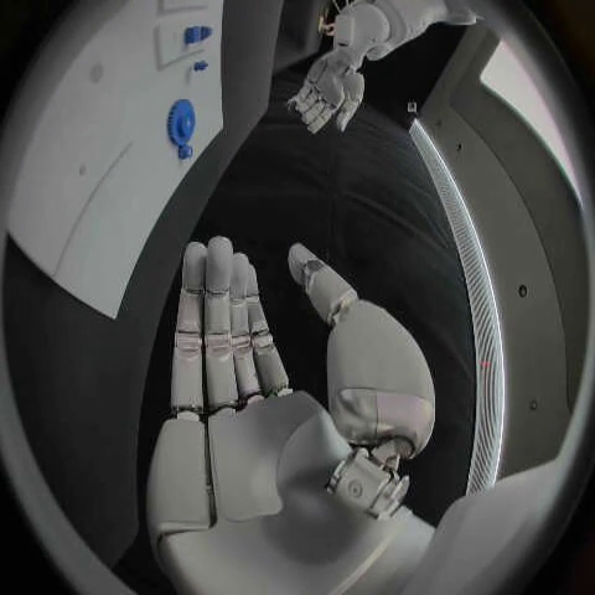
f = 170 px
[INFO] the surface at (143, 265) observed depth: 0.194 m
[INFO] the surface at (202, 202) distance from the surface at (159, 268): 0.178 m
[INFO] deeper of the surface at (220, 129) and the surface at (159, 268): the surface at (220, 129)
